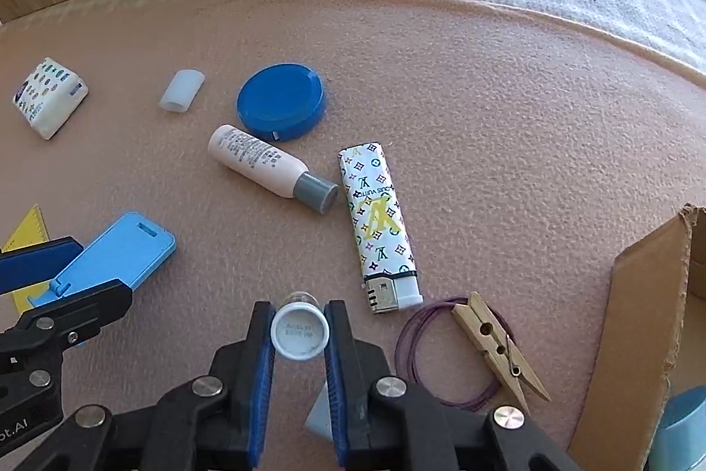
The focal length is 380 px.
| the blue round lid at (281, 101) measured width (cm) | 5 |
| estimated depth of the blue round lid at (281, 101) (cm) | 21 |
